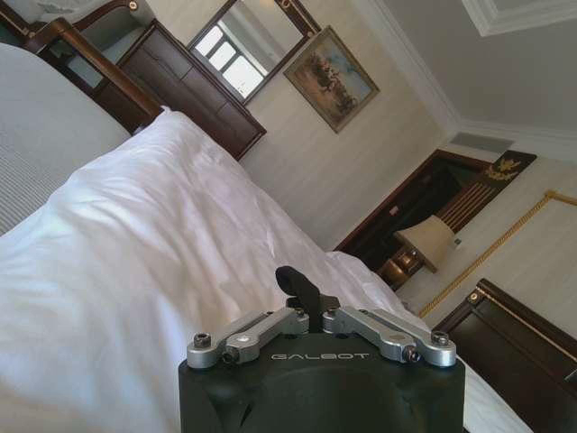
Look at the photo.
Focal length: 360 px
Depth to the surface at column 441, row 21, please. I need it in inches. 112.5 in
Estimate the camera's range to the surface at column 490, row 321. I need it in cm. 221.1 cm
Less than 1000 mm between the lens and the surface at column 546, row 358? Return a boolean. false
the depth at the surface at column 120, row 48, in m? 2.880 m
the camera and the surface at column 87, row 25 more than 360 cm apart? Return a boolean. false
